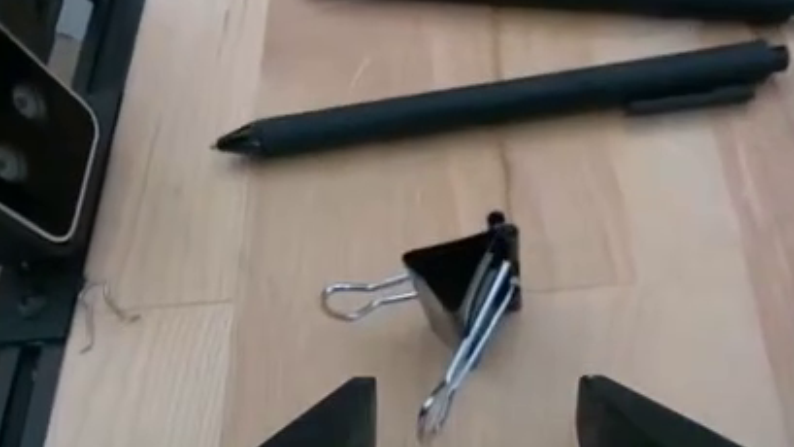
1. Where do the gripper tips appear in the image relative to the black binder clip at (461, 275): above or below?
In the image, the gripper tips are below the black binder clip at (461, 275).
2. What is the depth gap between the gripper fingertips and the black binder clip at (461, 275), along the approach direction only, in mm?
Close to 7 mm.
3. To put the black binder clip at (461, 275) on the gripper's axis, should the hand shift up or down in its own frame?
Move up.
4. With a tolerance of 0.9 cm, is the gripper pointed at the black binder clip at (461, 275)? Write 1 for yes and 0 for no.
0
